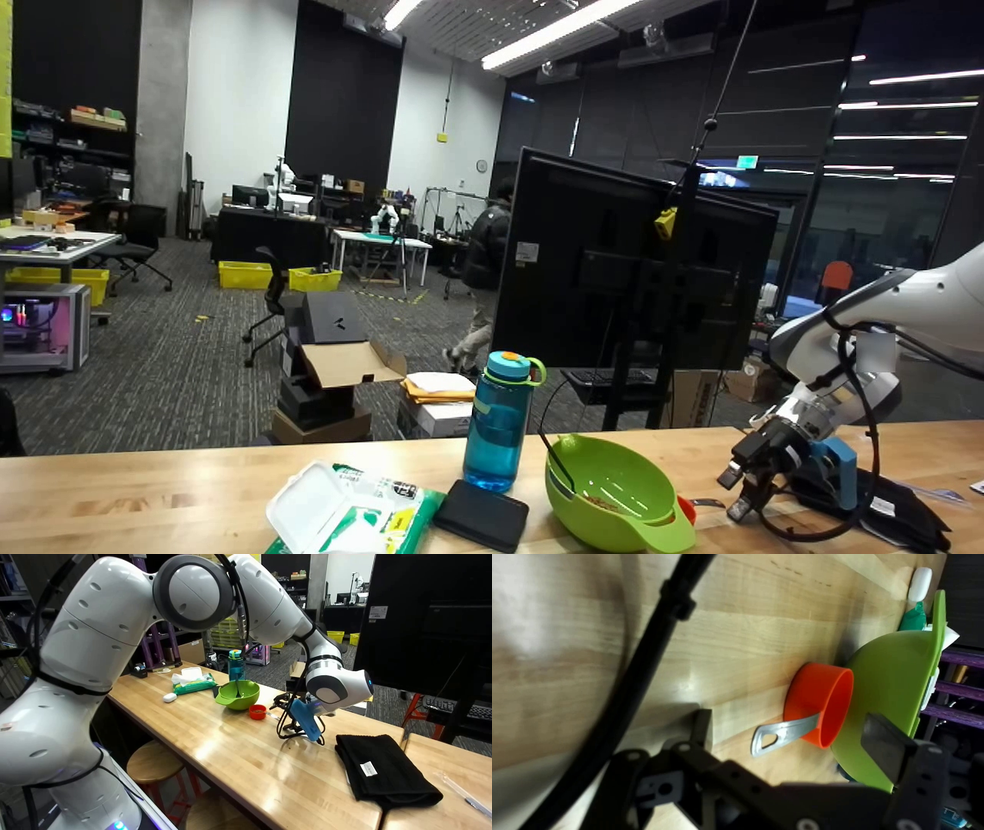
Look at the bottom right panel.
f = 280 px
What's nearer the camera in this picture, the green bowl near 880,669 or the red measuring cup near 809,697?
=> I'd say the red measuring cup.
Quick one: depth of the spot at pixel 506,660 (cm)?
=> About 8.2 cm.
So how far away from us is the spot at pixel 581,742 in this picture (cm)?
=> The depth is 10.6 cm.
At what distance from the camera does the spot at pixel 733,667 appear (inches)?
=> About 6.6 in from the camera.
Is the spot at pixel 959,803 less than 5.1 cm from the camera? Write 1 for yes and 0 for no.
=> 0
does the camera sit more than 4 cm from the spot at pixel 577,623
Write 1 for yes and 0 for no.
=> 1
